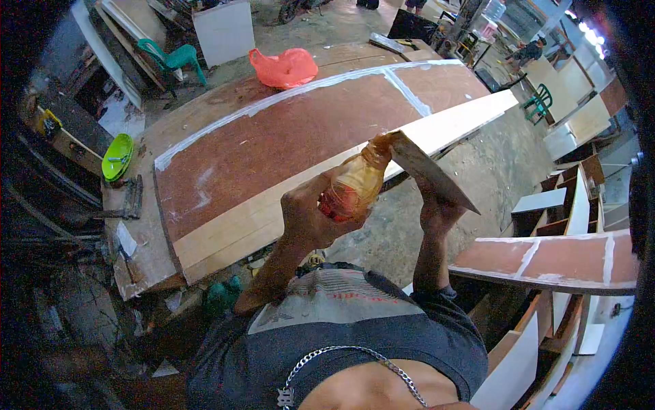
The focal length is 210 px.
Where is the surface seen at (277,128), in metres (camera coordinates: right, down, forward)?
(-0.164, -0.273, 0.684)

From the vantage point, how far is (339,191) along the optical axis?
0.895 ft

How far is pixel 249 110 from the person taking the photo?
69.6 cm

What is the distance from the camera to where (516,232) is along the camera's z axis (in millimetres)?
1607

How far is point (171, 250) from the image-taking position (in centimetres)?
55.7

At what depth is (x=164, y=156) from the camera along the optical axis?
2.010 feet

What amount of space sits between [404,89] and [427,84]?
0.182 m

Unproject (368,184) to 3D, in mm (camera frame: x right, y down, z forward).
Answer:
(50, -26, 238)

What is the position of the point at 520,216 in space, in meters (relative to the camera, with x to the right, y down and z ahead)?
(2.279, 0.114, 1.640)

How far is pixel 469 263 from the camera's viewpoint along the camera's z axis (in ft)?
4.257

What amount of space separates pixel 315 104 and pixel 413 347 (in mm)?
787

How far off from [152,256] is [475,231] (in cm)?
229.3

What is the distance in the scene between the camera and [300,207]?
11.00 inches

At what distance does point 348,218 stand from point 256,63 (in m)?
0.689

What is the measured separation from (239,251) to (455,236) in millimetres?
1637

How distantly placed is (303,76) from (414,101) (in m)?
0.489

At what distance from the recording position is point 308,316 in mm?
229

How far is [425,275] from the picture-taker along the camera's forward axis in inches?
13.06
